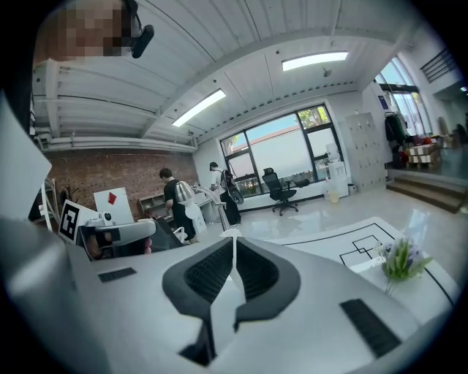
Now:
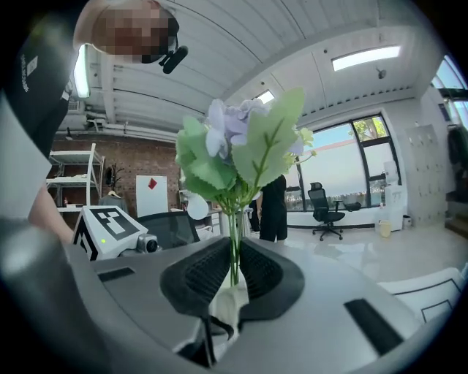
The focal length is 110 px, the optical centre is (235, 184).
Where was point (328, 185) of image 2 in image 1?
[278, 168]
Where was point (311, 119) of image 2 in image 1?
[260, 112]
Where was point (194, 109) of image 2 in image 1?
[145, 109]
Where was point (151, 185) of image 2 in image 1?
[110, 200]
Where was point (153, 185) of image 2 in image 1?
[113, 200]
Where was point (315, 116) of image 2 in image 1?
[263, 109]
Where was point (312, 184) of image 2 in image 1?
[265, 170]
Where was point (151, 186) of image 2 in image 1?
[111, 201]
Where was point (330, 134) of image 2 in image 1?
[277, 124]
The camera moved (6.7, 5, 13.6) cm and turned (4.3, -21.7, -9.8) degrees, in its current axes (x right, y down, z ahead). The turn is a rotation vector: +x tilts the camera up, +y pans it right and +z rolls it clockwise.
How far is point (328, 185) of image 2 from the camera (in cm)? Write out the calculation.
Match in image 1: (278, 168)
Lens distortion: too large to triangulate
Depth ≈ 230.1 cm
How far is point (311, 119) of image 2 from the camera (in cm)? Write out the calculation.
Match in image 1: (260, 112)
Lens distortion: too large to triangulate
Depth ≈ 221.1 cm
